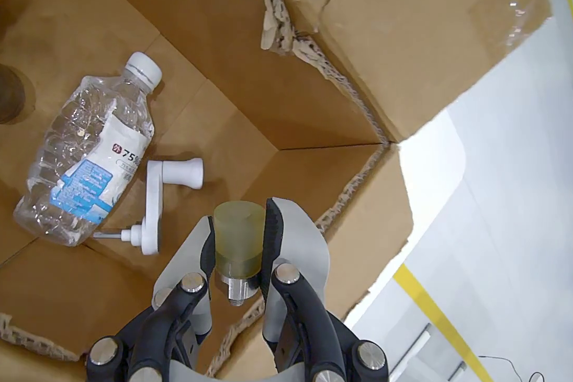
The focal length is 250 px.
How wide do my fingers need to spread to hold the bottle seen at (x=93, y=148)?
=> 8.2cm
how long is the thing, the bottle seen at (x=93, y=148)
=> 18.2cm
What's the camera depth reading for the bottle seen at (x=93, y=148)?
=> 21.9cm
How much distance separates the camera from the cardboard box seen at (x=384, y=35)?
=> 13.0cm
